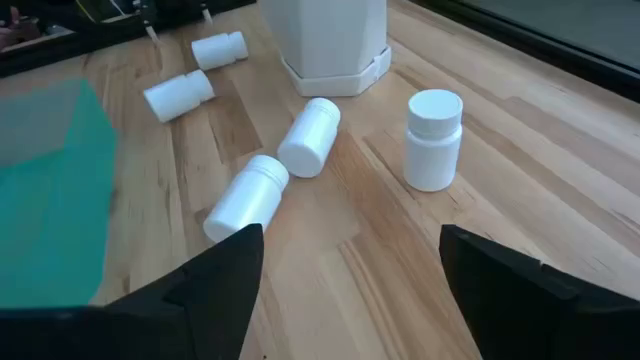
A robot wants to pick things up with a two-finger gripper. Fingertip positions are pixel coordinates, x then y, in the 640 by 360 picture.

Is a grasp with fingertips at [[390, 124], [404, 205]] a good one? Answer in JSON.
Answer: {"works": false, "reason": "slips"}

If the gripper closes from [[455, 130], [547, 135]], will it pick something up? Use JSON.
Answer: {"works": false, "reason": "finger_hits_object"}

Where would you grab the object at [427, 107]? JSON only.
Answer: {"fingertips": [[390, 136], [475, 143]]}

